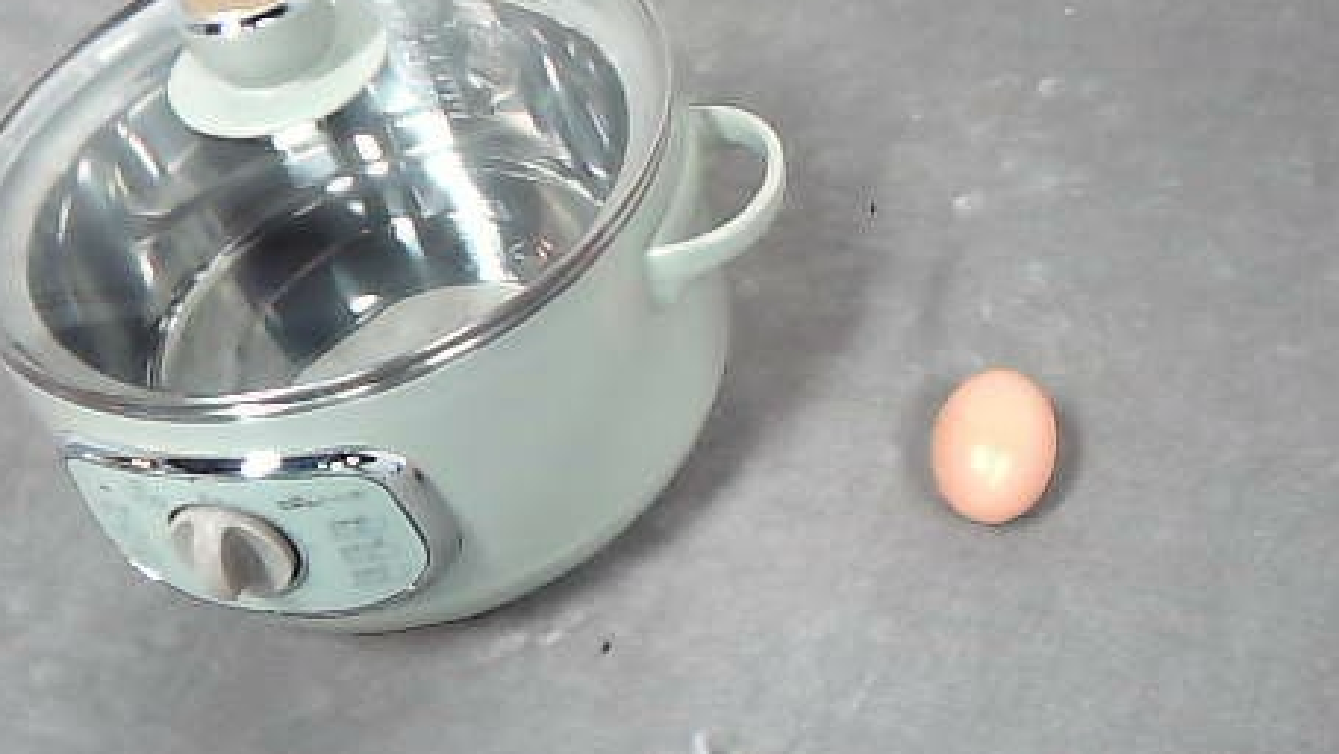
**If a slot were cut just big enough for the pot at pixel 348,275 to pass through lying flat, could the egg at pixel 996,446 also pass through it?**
Yes.

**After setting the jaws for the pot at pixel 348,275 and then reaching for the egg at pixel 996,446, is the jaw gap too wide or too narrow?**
Too wide.

